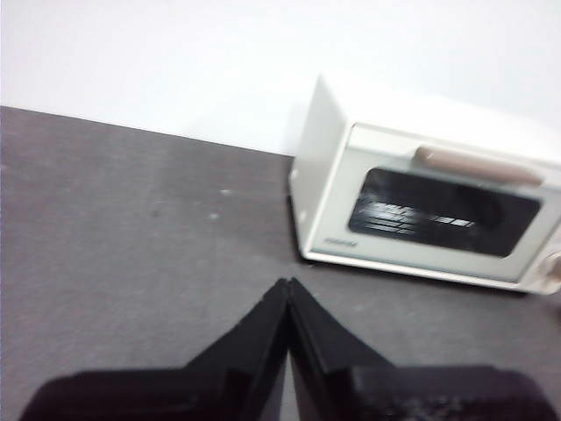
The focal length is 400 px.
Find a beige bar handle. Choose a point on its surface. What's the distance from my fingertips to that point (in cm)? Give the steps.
Where the fingertips would meet: pixel (290, 306), depth ≈ 12.3 cm
Beige bar handle: pixel (433, 158), depth ≈ 39.4 cm
Ahead = object depth - fingertip depth = 39.4 - 12.3 = 27.1 cm
Right of the fingertips ≈ 14.4 cm
Down from the fingertips ≈ -8.2 cm
Distance = sqrt(ahead^2 + right^2 + down^2) = sqrt(27.1^2 + 14.4^2 + (-8.2)^2) = 31.8 cm
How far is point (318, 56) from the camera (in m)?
0.714
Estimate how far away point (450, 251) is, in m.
0.498
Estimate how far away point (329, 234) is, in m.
0.471
